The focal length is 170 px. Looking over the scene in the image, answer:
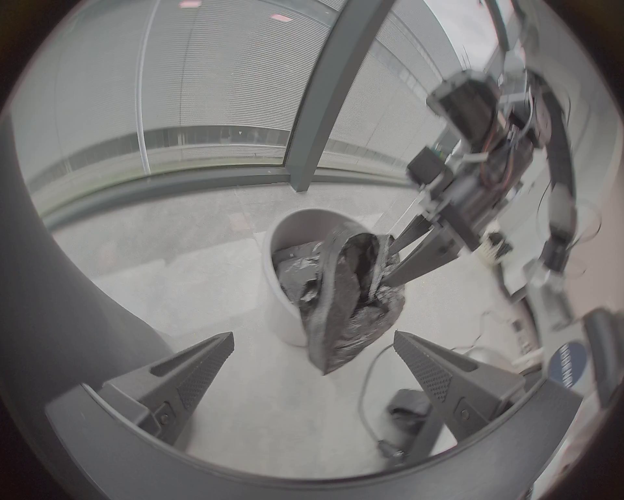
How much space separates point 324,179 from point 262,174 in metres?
0.358

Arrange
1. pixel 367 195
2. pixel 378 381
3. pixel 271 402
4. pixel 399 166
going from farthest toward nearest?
pixel 399 166 → pixel 367 195 → pixel 378 381 → pixel 271 402

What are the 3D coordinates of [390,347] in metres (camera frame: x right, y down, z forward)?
(0.227, 0.282, 0.421)

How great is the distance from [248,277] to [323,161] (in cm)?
76.3

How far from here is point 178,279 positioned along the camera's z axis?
0.354m

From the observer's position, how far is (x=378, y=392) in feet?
1.089

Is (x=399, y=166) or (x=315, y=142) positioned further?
(x=399, y=166)

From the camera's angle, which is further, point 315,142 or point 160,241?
point 315,142

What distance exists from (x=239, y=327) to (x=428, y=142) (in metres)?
1.861

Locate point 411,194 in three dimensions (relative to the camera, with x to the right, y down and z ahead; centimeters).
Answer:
(91.4, -51.3, 137.2)

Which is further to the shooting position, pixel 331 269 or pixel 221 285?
pixel 221 285

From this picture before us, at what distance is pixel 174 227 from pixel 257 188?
0.365m

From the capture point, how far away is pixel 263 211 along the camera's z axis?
23.65 inches

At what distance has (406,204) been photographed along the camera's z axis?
1.147 m

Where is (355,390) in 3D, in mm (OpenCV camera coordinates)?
(103, 335, 325)

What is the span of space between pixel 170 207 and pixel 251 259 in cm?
36.7

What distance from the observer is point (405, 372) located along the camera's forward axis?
38.0 centimetres

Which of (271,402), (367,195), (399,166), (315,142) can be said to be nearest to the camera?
(271,402)

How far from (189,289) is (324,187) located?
768 mm

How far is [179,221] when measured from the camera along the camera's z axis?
453mm

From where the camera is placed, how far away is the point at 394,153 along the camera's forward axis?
1091mm

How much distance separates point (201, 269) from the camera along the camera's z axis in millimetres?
395

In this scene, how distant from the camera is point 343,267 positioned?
0.420 ft
